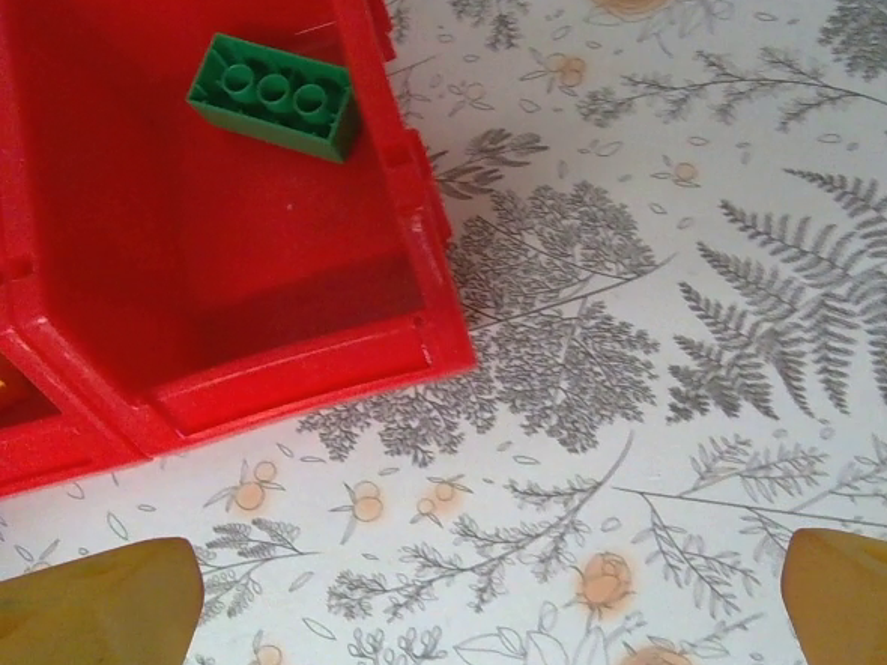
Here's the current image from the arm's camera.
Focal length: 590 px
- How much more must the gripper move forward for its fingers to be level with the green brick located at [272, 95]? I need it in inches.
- 7.3 in.
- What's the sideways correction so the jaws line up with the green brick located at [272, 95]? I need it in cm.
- Approximately 8.5 cm left.
